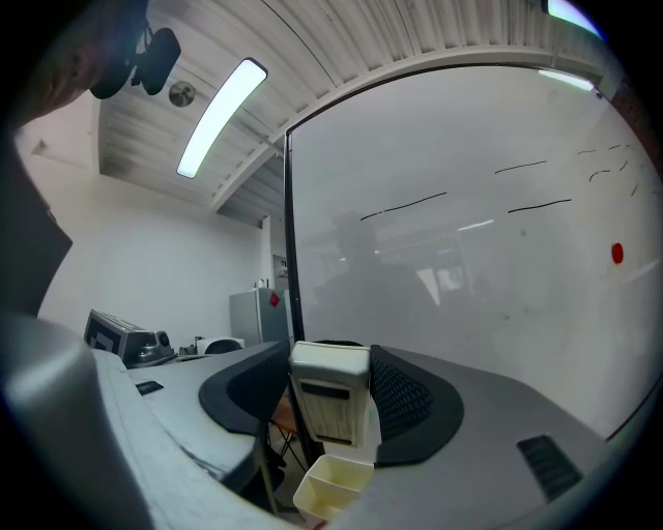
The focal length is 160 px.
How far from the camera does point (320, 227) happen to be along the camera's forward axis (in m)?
0.259

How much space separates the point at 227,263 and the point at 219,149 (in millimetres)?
1549

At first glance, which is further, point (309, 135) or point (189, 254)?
point (189, 254)

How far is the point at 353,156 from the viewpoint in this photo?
25.2 centimetres

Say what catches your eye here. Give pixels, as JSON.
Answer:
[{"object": "cream whiteboard eraser", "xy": [328, 404]}, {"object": "cream open box", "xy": [328, 487]}]

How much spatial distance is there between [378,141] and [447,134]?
0.118 metres

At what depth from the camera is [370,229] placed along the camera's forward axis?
0.217 m

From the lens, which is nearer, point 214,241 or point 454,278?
point 454,278

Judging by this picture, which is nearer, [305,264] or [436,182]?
[436,182]

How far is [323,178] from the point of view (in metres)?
0.275

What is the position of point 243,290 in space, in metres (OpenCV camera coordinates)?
(-1.366, 0.422, 2.209)

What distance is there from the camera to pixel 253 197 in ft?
7.540

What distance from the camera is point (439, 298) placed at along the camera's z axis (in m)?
0.162

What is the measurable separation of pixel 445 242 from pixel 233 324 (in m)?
2.415

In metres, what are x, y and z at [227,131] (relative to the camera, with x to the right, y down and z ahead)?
(-1.124, -1.400, 1.189)

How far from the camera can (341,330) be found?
21.3cm

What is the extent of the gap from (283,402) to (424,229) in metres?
1.017

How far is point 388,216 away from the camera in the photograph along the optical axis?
0.679 ft
